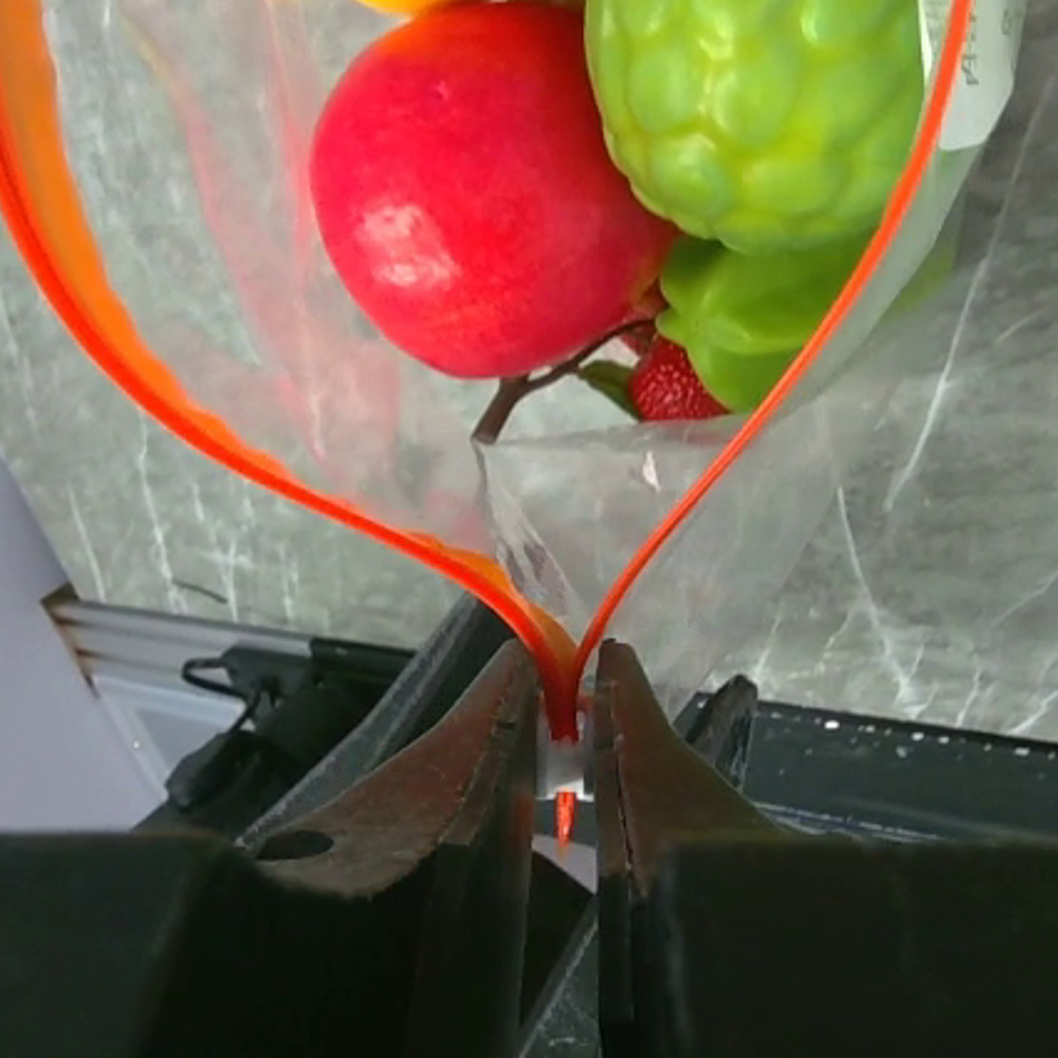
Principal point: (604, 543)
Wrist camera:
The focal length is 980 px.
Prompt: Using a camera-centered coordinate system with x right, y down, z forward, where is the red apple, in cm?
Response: (-2.2, -6.0, 18.8)

